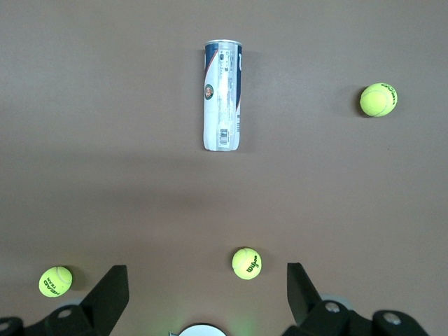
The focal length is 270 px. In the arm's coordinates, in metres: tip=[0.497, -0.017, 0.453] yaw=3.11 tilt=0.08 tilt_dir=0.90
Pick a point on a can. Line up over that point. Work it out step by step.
Can: pixel (222, 96)
Going straight down, the gripper lands at: (227, 159)
Offset right in the image ≈ -0.005 m
Offset up in the image ≈ 0.134 m
Image right, in the arm's axes = (cos(yaw), sin(yaw)) = (cos(3.11), sin(3.11)) = (-1.000, 0.032)
Image up, in the arm's axes = (-sin(yaw), cos(yaw)) = (-0.032, -1.000)
Move = offset right × image right + offset up × image up = -0.005 × (-1.000, 0.032) + 0.134 × (-0.032, -1.000) = (0.001, -0.134) m
Target = tip + move = (0.497, -0.017) + (0.001, -0.134) = (0.498, -0.151) m
Length of the move = √(0.001² + (-0.134)²) = 0.134 m
Lined up before the move (within 0.02 m)? 0.134 ≥ 0.02, so no
